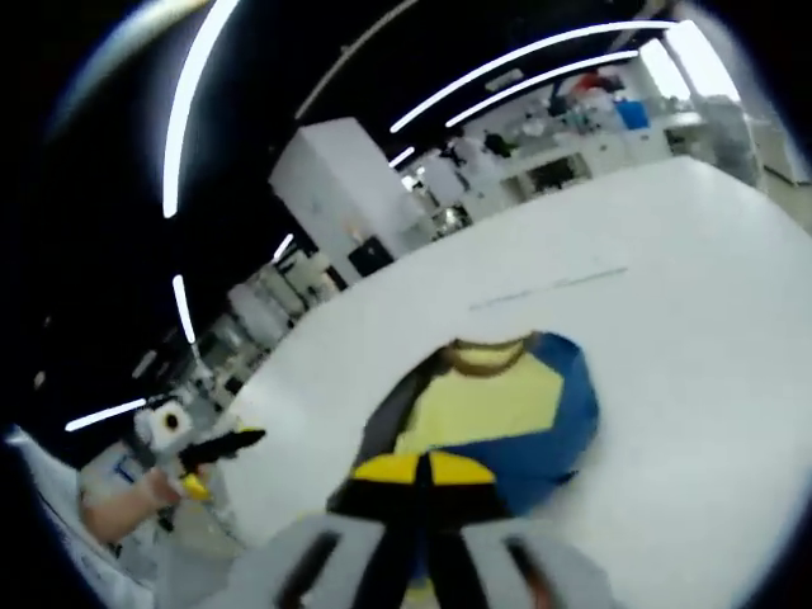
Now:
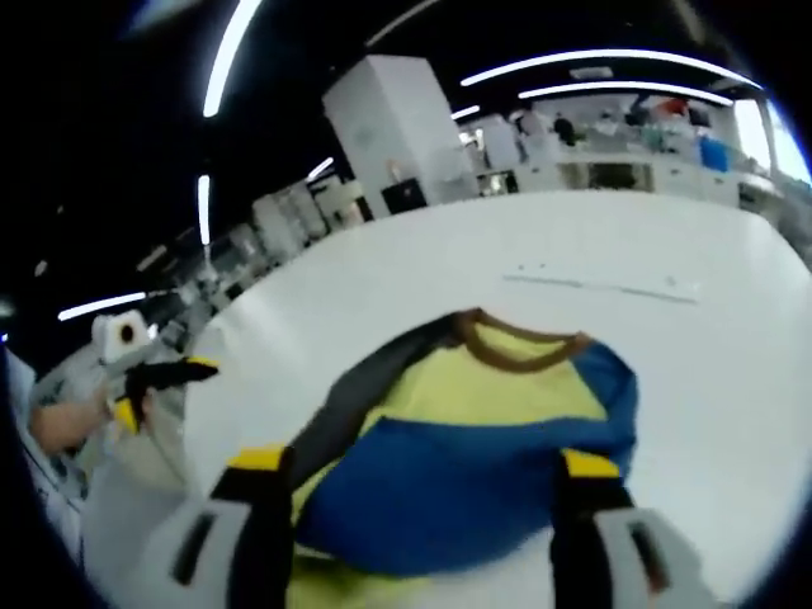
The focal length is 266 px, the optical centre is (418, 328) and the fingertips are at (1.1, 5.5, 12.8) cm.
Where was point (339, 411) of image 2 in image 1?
[375, 444]
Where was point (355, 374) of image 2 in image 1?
[378, 417]
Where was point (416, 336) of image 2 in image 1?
[415, 374]
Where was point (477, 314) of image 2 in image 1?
[456, 343]
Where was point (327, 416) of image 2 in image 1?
[368, 454]
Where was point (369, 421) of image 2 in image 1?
[399, 447]
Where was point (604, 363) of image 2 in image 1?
[556, 347]
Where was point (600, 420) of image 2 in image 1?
[564, 391]
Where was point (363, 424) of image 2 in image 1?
[396, 447]
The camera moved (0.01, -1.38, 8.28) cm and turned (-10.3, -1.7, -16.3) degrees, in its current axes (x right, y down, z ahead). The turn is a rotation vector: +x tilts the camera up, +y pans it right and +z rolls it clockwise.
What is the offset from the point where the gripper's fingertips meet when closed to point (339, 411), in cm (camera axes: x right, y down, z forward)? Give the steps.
In image 1: (375, 444)
Lens distortion: too large to triangulate
Depth by eye ≈ 22.9 cm
Right of the camera ≈ -7.3 cm
Down from the camera ≈ 7.7 cm
Offset = (right, down, depth) - fingertips = (-7.3, 7.7, 22.9) - (1.1, 5.5, 12.8) = (-8.4, 2.2, 10.1) cm
Between the fingers? no
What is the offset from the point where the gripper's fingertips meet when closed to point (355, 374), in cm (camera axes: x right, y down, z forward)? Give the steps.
In image 1: (378, 417)
Lens distortion: too large to triangulate
Depth by eye ≈ 27.0 cm
Right of the camera ≈ -6.6 cm
Down from the camera ≈ 4.9 cm
Offset = (right, down, depth) - fingertips = (-6.6, 4.9, 27.0) - (1.1, 5.5, 12.8) = (-7.7, -0.6, 14.2) cm
Between the fingers? no
